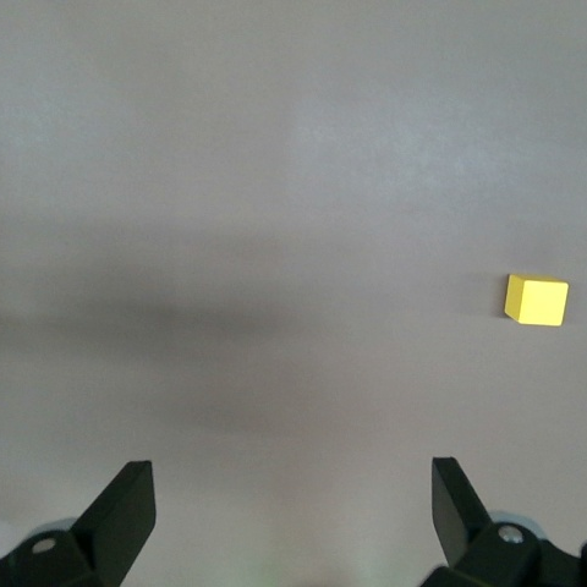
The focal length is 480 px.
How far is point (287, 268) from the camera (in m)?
0.574
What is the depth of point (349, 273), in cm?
57.4
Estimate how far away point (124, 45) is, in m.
0.522
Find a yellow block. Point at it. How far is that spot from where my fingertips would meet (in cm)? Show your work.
Where the fingertips would meet: pixel (293, 467), depth ≈ 16.4 cm
Yellow block: pixel (535, 296), depth ≈ 53.0 cm
Ahead = object depth - fingertip depth = 53.0 - 16.4 = 36.6 cm
Right of the fingertips ≈ 24.7 cm
Down from the fingertips ≈ -5.9 cm
Straight-line distance = sqrt(ahead^2 + right^2 + down^2) = sqrt(36.6^2 + 24.7^2 + (-5.9)^2) = 44.5 cm
